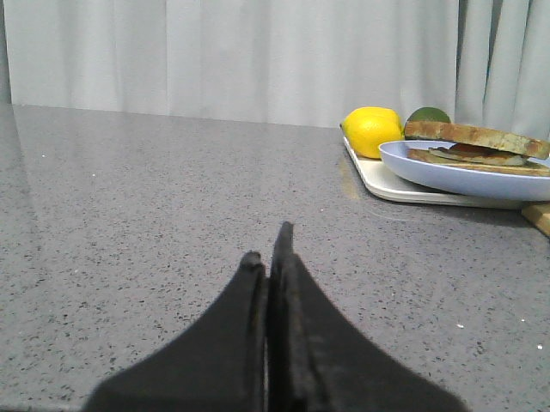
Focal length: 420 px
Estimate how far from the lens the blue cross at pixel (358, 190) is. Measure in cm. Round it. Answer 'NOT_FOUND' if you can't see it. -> NOT_FOUND
Find the distance between the spot at pixel (436, 245) and the camera. Measure in cm. Round it. -> 36 cm
Point to any tray, then give the depth in cm. Answer 'NOT_FOUND' if you can't see it. -> (404, 184), 49 cm
camera to the spot at pixel (376, 78) distance pls
Measure in cm. Round it. -> 75 cm
At what distance from the camera does the yellow lemon at pixel (372, 130) appear, in cm? Round it. Answer 'NOT_FOUND' if you can't see it. -> 56 cm
